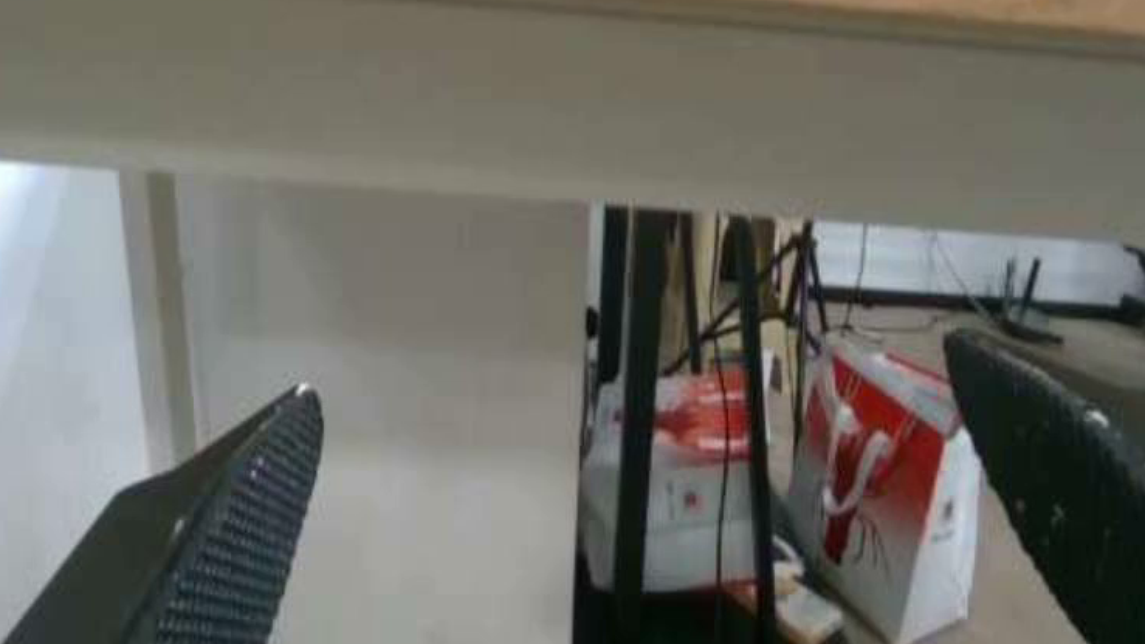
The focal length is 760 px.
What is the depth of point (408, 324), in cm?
85.2
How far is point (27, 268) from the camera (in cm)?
82.2
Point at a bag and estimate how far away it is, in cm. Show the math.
Pixel: (883, 493)
Edges: (792, 481), (978, 510)
Span in pixels = √((978 − 792)² + (510 − 481)²) = 188 px
Real span ≈ 31.5 cm
Depth = focal length × real span ÷ span in pixels = 760 × 31.5 ÷ 188 = 127.3 cm
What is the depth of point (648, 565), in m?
1.11
